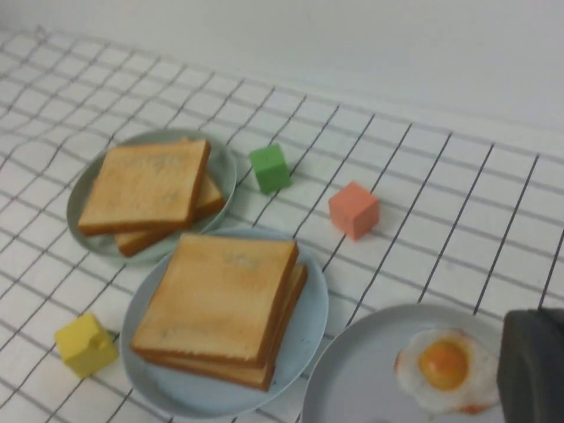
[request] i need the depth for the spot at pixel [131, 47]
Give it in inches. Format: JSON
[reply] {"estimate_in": 32.6}
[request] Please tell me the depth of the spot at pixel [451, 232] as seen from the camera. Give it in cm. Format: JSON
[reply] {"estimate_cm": 52.1}
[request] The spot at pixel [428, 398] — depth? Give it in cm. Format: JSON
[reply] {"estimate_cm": 41.2}
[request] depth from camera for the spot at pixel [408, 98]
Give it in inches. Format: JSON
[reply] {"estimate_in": 25.6}
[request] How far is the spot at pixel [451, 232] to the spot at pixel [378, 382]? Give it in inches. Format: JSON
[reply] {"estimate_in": 6.8}
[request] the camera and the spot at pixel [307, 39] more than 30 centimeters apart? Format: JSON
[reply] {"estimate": true}
